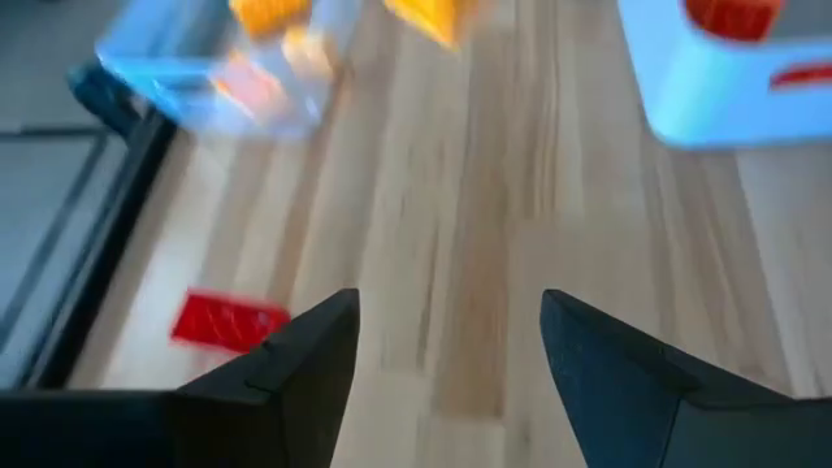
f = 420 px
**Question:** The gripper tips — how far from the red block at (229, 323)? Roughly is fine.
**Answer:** 191 mm

